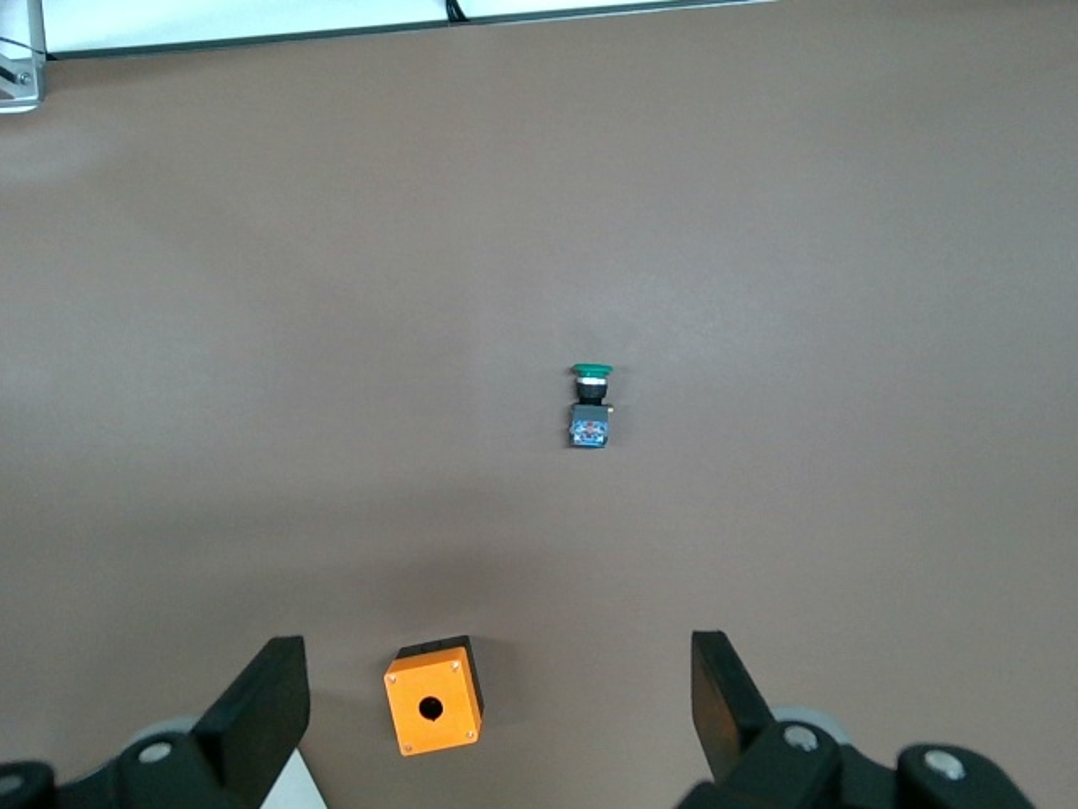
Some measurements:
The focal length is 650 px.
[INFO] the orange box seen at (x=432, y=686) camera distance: 23.3 in
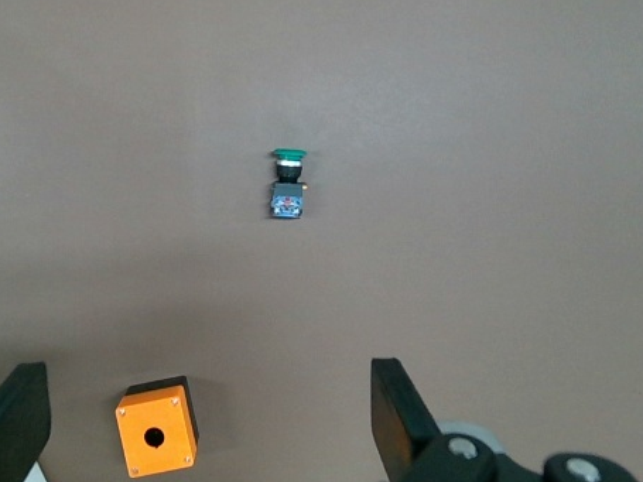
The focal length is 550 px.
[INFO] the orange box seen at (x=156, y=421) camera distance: 23.3 in
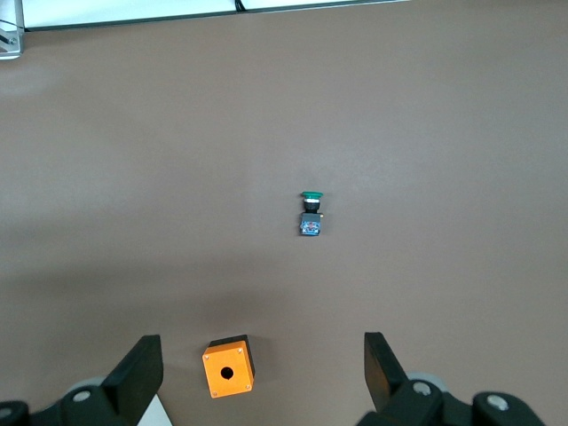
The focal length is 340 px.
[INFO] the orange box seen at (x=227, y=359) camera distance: 23.3 in
